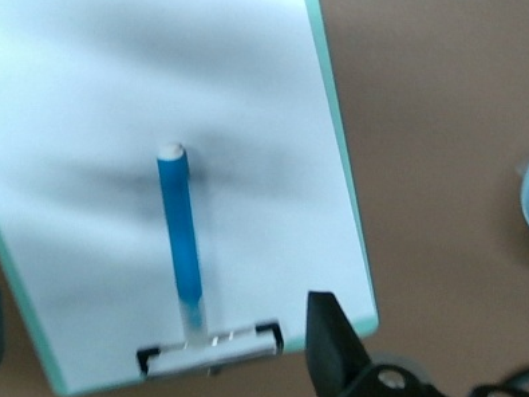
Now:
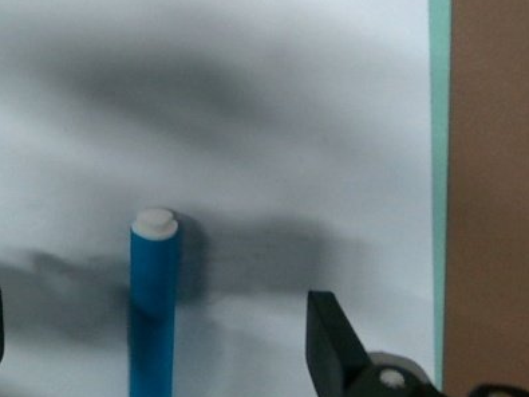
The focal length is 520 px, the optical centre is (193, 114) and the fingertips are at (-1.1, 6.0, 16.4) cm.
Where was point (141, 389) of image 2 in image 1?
[178, 257]
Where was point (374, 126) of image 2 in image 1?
[287, 68]
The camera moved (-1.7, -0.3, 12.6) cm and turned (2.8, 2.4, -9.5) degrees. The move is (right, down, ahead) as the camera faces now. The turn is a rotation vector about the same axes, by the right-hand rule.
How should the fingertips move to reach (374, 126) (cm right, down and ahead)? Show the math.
Same point in image 1: (287, 68)
Lens distortion: small
With the camera's turn undone = (287, 68) rotated by (-2.8, -2.4, 9.5) degrees = (269, 108)
Parallax in x = 269 - 374 = -105 px
Pixels from centre = 269 - 193 = 76 px
Depth = (focal length × move right - pixels from centre × move ahead) / parallax = (520 × (-1.7) - 76 × 12.6) / (-105) = (-884 - 957.6) / (-105) = -1841.6 / (-105) = 17.5 cm
Right of the camera = (x - centre x) × depth / focal length = (374 - 193) × 17.5 / 520 = 6.1 cm
Down from the camera = (y - centre y) × depth / focal length = (126 - 114) × 17.5 / 520 = 0.4 cm
From the fingertips = (right, down, depth) - fingertips = (6.1, 0.4, 17.5) - (-1.1, 6.0, 16.4) = (7.2, -5.6, 1.1) cm
Would closing now pinch that exact spot? no
